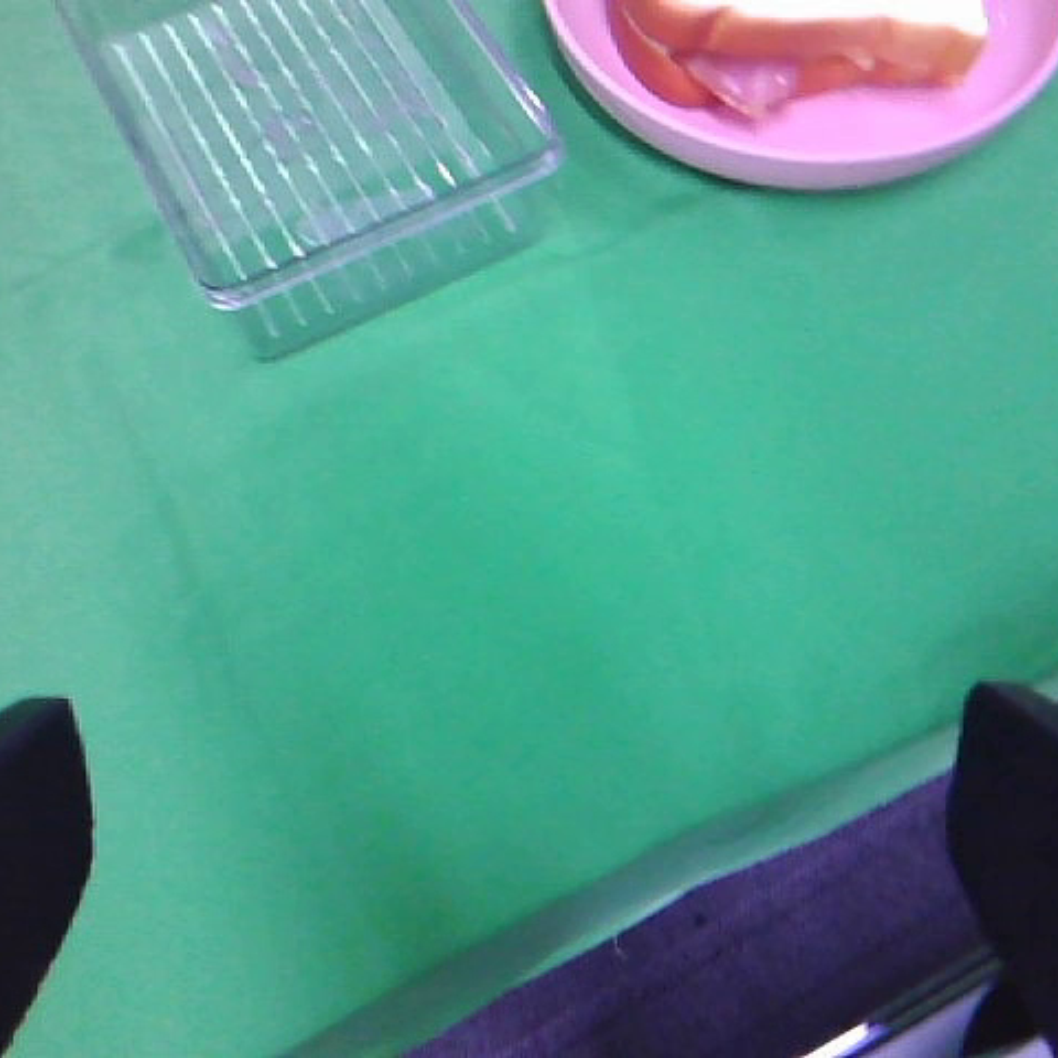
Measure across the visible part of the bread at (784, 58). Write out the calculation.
Actual span ~ 13.0 cm
Opposite edges: (624, 58), (975, 58)
Span in the image = 975 - 624 = 351 px
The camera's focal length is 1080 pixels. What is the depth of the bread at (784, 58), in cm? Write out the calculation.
Depth = focal length * actual span / span in the image = 1080 * 13.0 / 351 = 40.0 cm
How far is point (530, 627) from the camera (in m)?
0.35
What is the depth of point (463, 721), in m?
0.34
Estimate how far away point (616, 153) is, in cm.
43.3
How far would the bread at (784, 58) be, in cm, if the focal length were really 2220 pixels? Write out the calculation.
Depth = focal length * actual span / span in the image = 2220 * 13.0 / 351 = 82.2 cm
